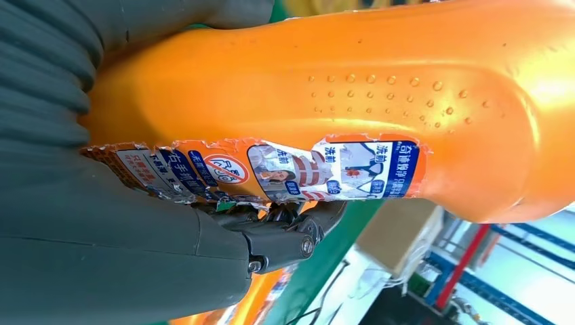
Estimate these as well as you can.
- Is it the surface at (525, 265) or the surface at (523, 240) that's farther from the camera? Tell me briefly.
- The surface at (525, 265).
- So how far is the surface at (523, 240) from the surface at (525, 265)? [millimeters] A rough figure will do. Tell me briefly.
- 3130 millimeters
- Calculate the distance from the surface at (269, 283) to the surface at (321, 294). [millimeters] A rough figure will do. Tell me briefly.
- Around 368 millimeters.
